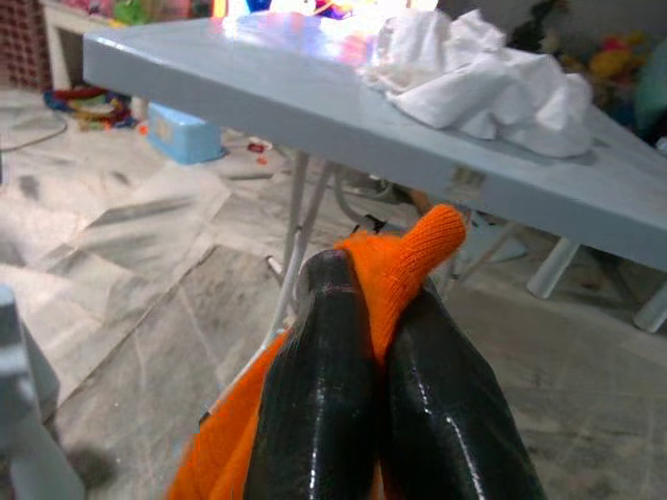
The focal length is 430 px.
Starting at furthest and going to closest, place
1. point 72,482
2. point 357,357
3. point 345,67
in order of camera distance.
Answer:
point 72,482 > point 345,67 > point 357,357

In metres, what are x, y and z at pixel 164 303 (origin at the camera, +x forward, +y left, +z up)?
(1.113, 0.449, -0.146)

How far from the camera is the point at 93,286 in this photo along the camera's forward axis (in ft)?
3.605

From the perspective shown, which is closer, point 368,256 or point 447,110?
point 368,256

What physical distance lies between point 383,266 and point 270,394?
0.092ft

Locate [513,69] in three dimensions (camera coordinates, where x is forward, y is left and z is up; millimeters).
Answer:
(444, -189, 189)

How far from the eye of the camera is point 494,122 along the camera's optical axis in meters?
0.468

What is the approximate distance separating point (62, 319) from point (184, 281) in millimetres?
305

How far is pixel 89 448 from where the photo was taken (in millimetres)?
802

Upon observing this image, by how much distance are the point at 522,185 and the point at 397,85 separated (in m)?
0.205

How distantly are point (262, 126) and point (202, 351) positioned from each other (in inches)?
29.62

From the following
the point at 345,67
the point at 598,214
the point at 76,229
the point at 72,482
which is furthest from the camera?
the point at 76,229

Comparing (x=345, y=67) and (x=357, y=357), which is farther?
(x=345, y=67)

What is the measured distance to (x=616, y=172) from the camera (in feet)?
1.659

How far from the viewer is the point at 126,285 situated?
1128 millimetres

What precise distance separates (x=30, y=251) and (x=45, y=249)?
0.108ft

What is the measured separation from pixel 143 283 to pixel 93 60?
0.845 meters

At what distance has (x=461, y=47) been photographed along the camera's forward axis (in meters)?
0.543

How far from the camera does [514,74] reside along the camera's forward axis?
443 millimetres

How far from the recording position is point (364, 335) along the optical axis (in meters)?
0.064

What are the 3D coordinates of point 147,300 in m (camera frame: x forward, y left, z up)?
(1.107, 0.490, -0.137)

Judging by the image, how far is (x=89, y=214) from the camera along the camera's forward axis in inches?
52.16

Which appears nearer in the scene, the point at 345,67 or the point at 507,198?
the point at 507,198
